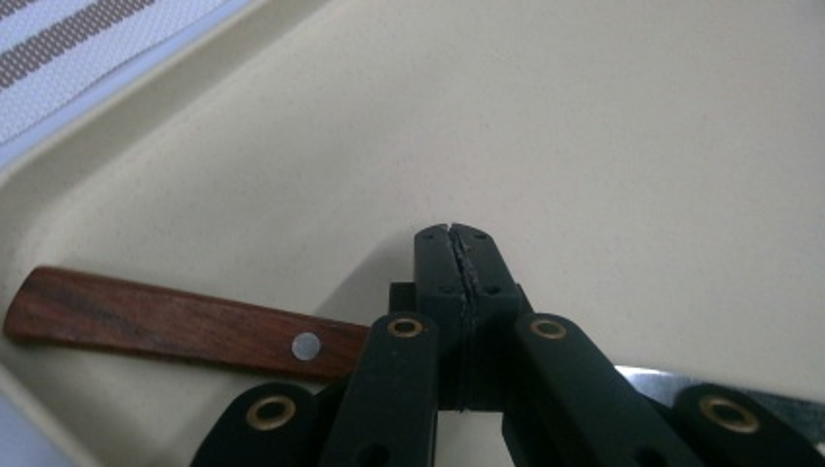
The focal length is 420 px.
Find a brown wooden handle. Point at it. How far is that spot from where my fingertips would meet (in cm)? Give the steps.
Where the fingertips would meet: at (448, 261), depth ≈ 11.4 cm
Brown wooden handle: at (166, 323), depth ≈ 9.2 cm
Ahead = object depth - fingertip depth = 9.2 - 11.4 = -2.2 cm
Right of the fingertips ≈ -6.4 cm
Down from the fingertips ≈ 1.2 cm
Straight-line distance = sqrt(ahead^2 + right^2 + down^2) = sqrt((-2.2)^2 + (-6.4)^2 + 1.2^2) = 6.9 cm
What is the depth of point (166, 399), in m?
0.095
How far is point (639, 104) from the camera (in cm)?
15.0
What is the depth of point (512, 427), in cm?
7.3
